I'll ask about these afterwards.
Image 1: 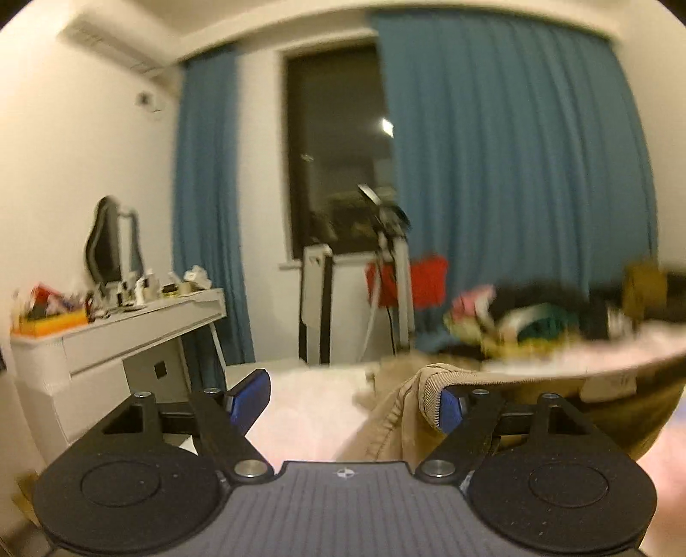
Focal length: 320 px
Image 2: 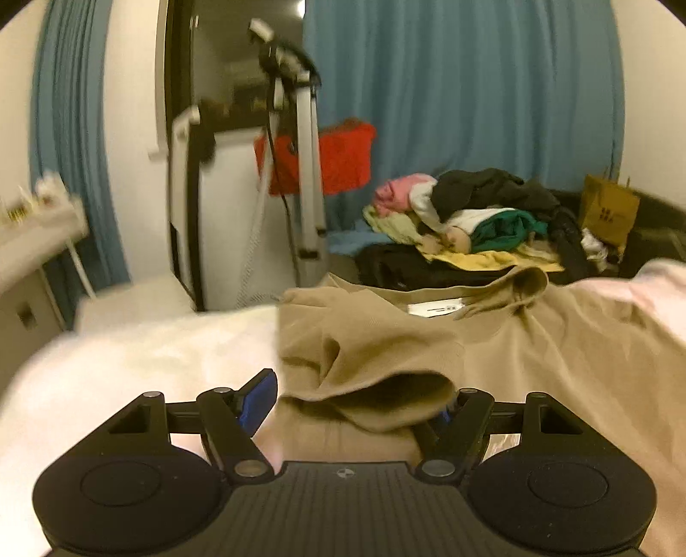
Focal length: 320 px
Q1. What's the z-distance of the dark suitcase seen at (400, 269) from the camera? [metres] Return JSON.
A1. {"result_m": 0.83}

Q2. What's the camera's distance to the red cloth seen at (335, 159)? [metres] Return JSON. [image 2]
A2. {"result_m": 0.81}

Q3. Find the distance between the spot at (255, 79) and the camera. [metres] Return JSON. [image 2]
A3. {"result_m": 1.16}

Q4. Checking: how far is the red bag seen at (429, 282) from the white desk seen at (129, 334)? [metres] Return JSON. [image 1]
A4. {"result_m": 1.24}

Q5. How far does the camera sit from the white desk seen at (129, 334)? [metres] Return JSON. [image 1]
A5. {"result_m": 1.06}

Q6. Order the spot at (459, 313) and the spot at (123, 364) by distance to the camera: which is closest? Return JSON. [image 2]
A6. {"result": "spot at (123, 364)"}

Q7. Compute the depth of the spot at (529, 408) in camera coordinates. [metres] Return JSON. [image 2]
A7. {"result_m": 0.08}

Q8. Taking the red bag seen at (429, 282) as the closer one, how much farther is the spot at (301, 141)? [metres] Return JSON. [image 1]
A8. {"result_m": 0.66}

